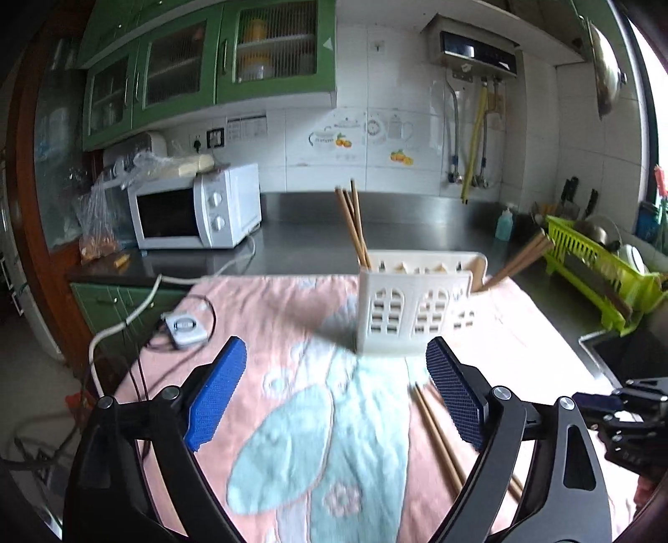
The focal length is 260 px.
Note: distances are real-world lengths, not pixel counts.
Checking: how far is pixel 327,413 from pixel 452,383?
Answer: roughly 0.236 m
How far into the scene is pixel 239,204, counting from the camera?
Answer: roughly 0.776 m
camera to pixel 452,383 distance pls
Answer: roughly 0.088 m
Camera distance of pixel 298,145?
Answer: roughly 0.951 m
